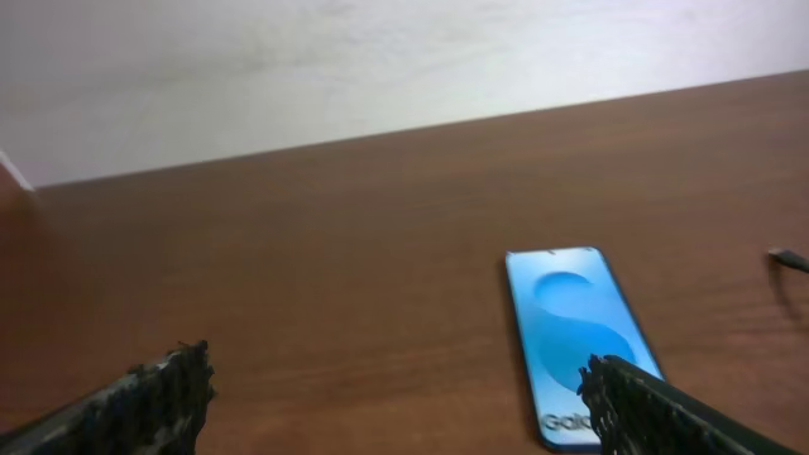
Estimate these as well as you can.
From the fingertips, the distance to the phone comes to 21.6 cm.
